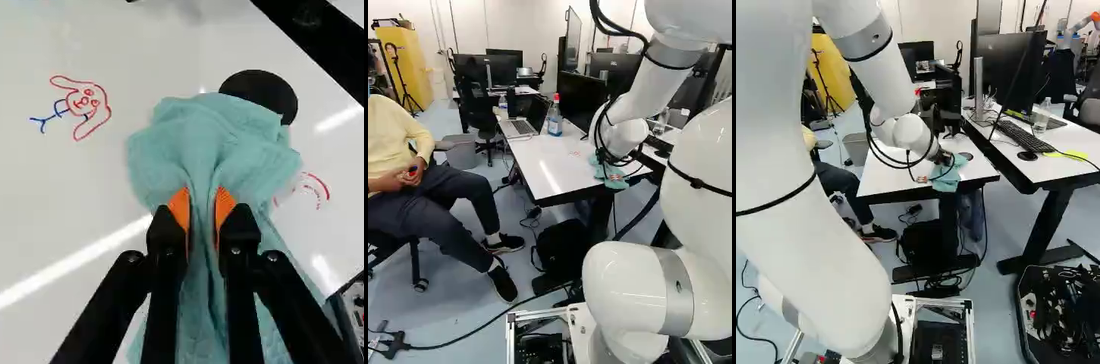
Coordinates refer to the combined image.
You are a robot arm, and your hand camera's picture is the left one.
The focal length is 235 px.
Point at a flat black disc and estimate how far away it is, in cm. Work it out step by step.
Pixel: (264, 90)
Edge pixels: (231, 75), (298, 109)
Size in the image = sqrt((298 - 231)^2 + (109 - 75)^2) = 75 px
Actual size ≈ 8.6 cm
Distance = focal length * actual size / size in the image = 235 * 8.6 / 75 = 26.9 cm
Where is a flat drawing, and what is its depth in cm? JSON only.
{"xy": [85, 100], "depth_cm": 26.7}
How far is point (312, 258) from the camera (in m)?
0.197
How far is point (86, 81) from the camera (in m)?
0.279
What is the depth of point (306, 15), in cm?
32.8
